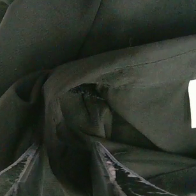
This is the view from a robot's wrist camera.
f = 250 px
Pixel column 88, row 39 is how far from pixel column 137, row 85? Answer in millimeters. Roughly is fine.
roughly 38 mm
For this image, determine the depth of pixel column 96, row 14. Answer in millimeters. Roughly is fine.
roughly 140 mm
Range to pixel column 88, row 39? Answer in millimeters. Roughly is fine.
roughly 143 mm
